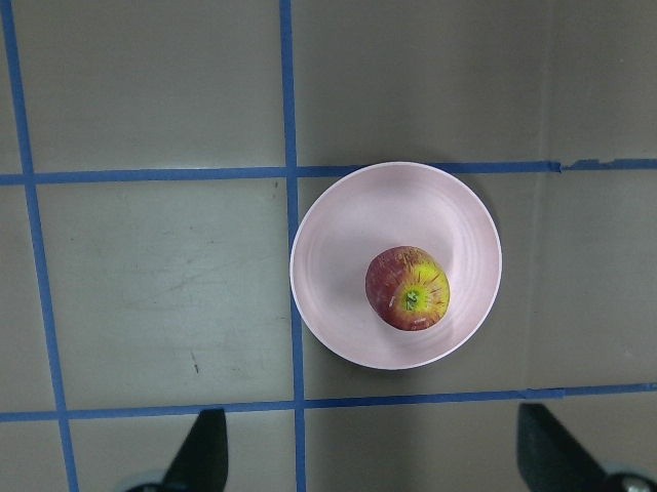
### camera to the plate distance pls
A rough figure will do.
46 centimetres

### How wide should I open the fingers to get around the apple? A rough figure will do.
7 centimetres

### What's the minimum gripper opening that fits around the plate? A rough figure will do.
20 centimetres

